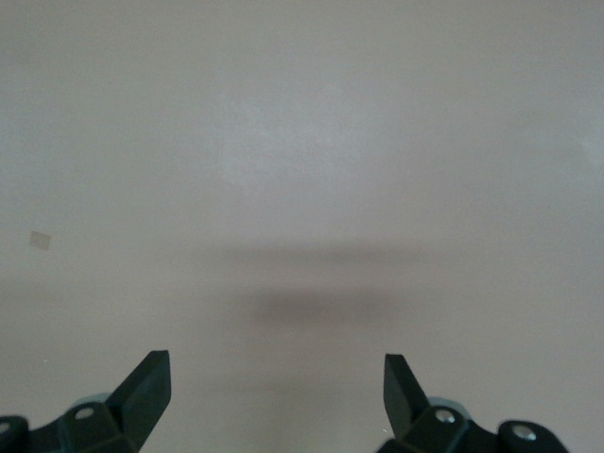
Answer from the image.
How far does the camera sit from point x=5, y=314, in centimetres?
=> Approximately 56.7 centimetres
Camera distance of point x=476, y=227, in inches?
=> Approximately 22.1 inches
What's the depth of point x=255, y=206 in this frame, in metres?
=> Approximately 0.553 metres
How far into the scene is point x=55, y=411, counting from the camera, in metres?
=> Approximately 0.586 metres
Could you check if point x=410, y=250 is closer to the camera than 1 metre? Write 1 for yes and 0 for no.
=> 1
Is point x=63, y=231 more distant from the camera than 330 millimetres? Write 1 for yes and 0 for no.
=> 1
